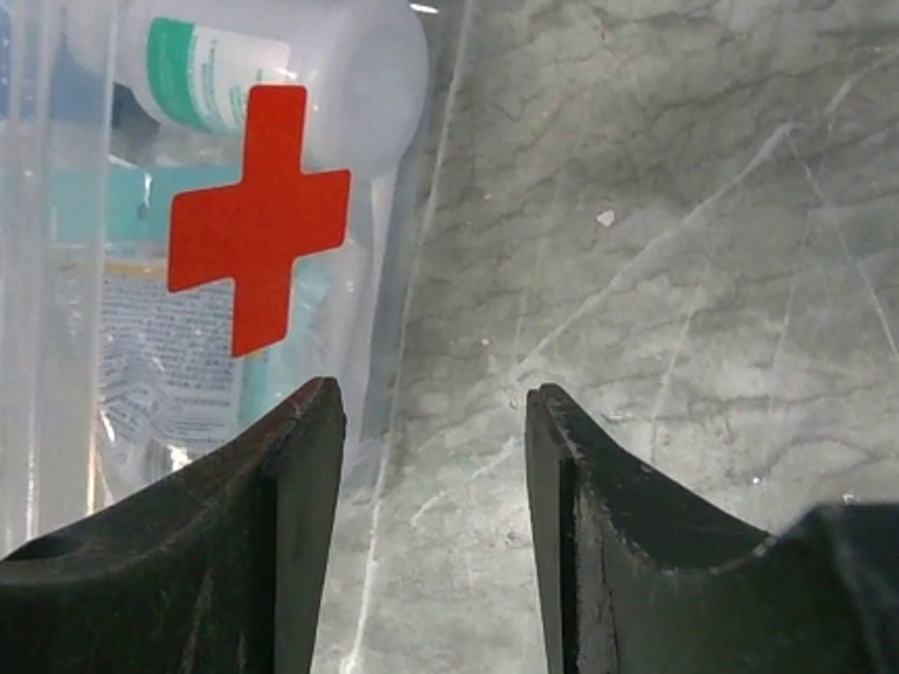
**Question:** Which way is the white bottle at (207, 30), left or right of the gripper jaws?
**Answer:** Left

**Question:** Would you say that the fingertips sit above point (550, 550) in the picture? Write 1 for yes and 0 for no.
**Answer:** 1

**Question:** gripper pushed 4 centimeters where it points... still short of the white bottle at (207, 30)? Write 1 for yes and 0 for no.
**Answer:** 1

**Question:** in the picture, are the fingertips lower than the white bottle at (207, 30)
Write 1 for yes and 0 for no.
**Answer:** 1

